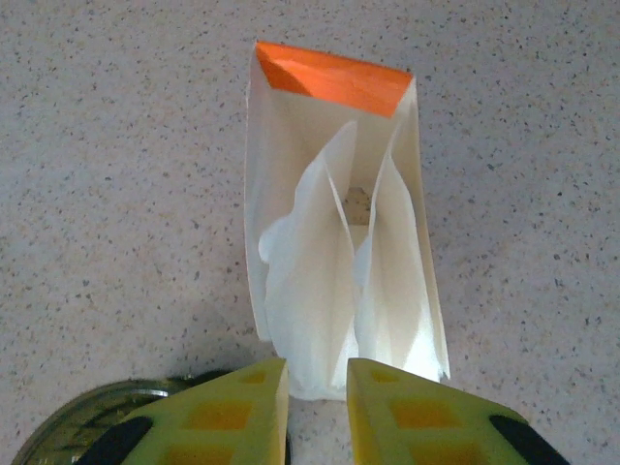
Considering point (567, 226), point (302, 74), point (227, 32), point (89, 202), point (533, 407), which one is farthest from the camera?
point (227, 32)

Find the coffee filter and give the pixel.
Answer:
(312, 262)

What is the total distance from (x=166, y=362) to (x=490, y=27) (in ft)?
1.009

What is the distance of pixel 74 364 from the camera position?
0.227m

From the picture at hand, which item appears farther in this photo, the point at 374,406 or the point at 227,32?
the point at 227,32

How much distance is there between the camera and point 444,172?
240 mm

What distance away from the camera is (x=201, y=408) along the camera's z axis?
0.070m

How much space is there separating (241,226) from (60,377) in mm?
142

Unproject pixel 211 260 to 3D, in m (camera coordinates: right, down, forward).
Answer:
(-0.062, 0.015, 0.236)

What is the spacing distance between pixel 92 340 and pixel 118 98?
16.5 centimetres

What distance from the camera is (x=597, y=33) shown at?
255mm

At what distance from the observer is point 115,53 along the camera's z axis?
0.899 feet

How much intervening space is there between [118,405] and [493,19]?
1.045 ft

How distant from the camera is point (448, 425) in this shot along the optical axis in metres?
0.064

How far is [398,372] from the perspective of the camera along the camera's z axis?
8.0 cm

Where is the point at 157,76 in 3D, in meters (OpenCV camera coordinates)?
(-0.110, -0.114, 0.268)

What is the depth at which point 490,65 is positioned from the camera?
0.836 ft

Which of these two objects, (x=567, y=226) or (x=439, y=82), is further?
(x=439, y=82)
